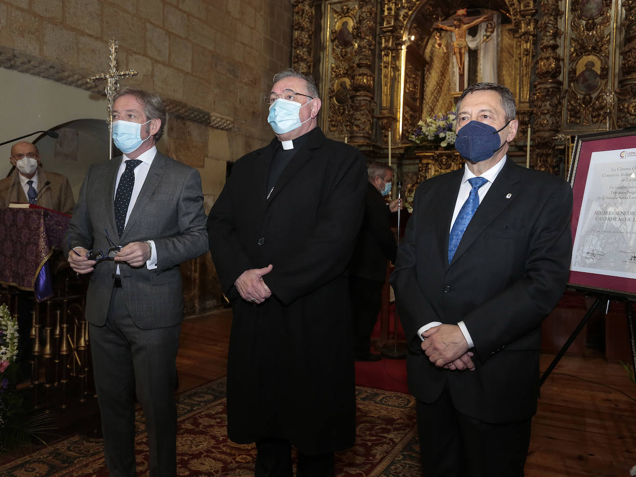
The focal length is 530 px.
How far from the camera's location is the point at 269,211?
6.68ft

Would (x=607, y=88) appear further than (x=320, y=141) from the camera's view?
Yes

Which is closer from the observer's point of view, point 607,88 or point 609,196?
point 609,196

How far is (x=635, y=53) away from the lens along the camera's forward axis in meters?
6.22

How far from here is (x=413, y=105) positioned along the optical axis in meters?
8.11

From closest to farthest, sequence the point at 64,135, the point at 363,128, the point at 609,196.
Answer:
the point at 609,196 < the point at 64,135 < the point at 363,128

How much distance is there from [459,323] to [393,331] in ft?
12.8

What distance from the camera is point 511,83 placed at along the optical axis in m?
7.65

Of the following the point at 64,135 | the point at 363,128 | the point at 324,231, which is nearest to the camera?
the point at 324,231

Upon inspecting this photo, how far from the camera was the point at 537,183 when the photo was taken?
5.63 feet

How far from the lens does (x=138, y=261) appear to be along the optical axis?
81.4 inches

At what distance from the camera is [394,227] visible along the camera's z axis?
5.17 metres

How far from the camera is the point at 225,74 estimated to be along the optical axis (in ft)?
22.8

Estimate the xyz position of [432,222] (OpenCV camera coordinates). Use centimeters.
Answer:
(41, -6, 187)

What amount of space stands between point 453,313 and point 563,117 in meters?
6.23

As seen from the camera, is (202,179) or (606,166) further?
(202,179)

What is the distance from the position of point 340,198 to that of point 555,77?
5.89 metres

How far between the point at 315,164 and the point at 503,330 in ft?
3.07

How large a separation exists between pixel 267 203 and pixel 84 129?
4.32 metres

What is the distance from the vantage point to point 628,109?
633cm

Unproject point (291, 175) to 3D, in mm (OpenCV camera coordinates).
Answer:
(-100, -242, 2046)

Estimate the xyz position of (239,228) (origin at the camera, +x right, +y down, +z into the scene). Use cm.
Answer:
(-32, -4, 215)

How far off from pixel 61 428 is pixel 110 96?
1.89m
